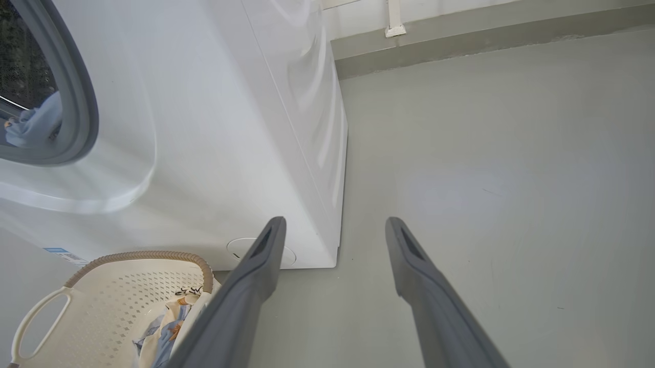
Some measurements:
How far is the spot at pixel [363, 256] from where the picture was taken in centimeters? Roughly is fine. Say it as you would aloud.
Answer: Forty-four centimetres
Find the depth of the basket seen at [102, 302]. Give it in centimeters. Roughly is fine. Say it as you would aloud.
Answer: Forty-two centimetres
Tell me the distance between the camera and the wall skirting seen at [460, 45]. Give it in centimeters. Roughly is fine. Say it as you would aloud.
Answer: Seventy-eight centimetres
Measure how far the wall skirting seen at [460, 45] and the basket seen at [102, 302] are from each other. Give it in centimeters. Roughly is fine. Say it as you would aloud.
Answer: One hundred nine centimetres
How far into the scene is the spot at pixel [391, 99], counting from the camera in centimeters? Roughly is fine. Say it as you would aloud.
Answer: Seventy-three centimetres
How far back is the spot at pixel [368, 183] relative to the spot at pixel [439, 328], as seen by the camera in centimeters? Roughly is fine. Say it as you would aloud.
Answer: Forty-eight centimetres
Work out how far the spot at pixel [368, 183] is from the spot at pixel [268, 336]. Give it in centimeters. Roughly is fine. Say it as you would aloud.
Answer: Thirty-four centimetres
